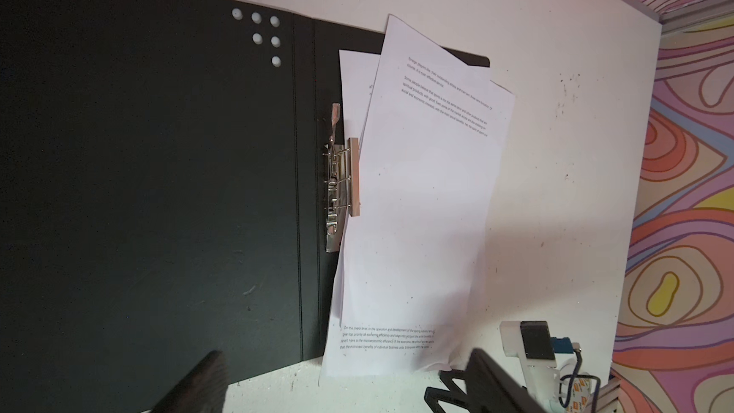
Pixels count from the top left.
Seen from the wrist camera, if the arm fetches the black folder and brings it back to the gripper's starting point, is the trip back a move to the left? no
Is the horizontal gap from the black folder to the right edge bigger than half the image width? yes
